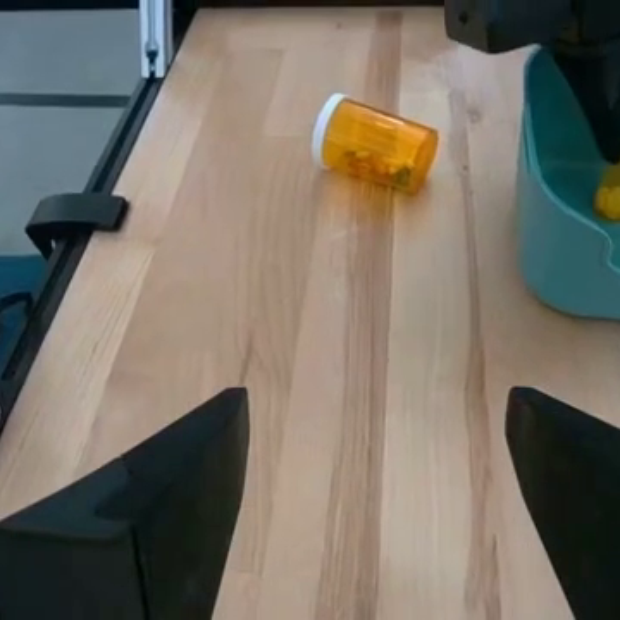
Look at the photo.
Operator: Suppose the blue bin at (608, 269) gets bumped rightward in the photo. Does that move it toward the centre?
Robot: no
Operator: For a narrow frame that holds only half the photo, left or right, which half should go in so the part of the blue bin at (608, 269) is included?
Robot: right
